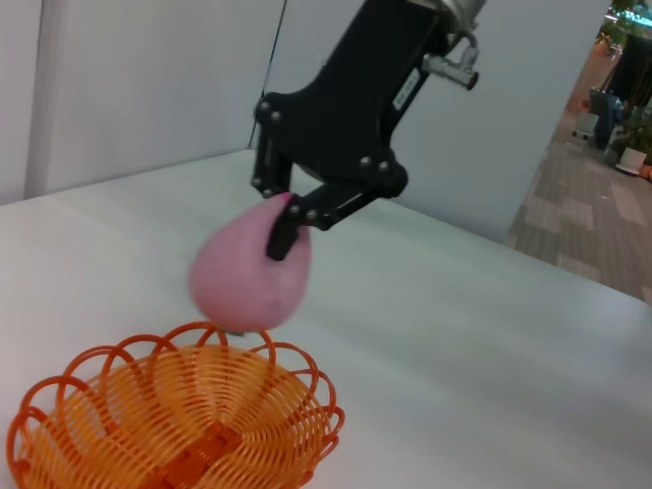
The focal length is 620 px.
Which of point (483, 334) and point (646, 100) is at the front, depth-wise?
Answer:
point (483, 334)
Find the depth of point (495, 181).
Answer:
about 824 mm
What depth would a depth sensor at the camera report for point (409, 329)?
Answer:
about 528 mm
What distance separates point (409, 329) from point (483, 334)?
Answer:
about 79 mm
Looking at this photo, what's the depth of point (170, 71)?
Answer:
about 672 mm
